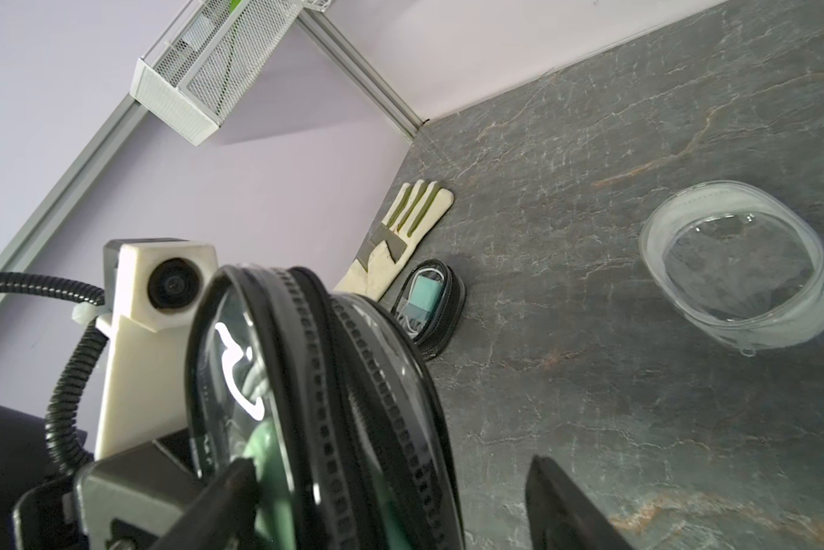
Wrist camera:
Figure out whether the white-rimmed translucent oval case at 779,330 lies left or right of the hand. Should be right.
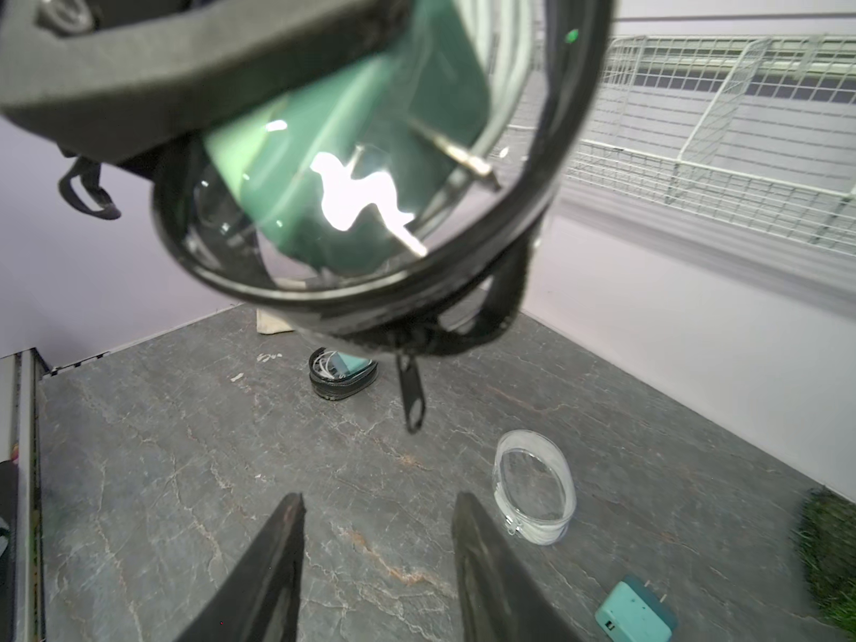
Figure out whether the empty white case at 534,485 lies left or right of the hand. Should be right.
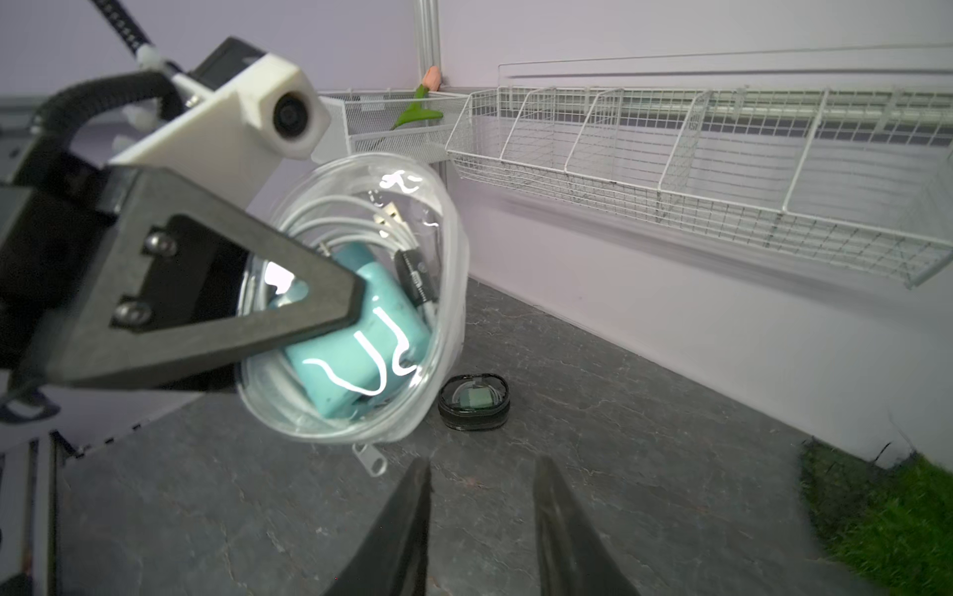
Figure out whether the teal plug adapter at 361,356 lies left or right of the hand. Should be left.
